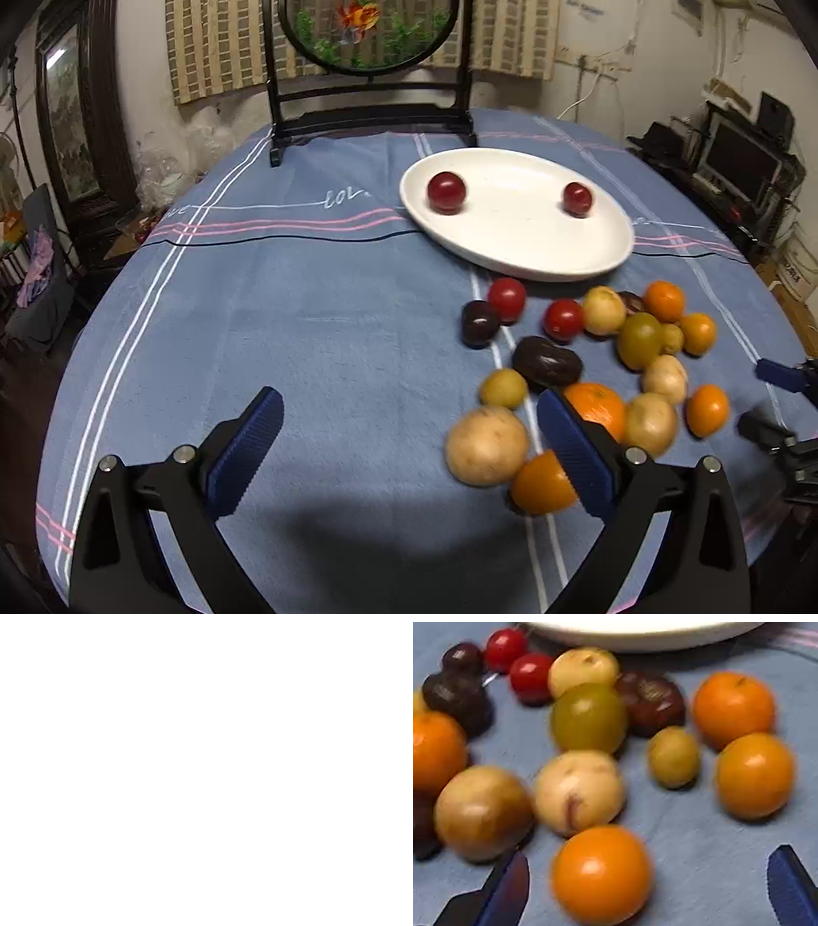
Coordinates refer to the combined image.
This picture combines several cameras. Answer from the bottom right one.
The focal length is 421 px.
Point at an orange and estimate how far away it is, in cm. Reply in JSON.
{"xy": [602, 878], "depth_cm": 13.8}
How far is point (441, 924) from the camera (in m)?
0.074
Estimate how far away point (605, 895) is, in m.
0.137
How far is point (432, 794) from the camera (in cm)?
18.8
